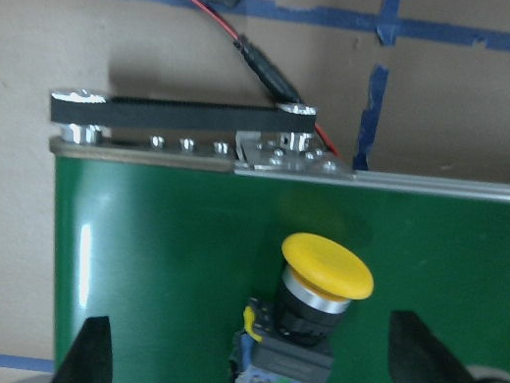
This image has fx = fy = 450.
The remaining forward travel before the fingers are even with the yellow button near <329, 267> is 0.032 meters.
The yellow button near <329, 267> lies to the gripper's right.
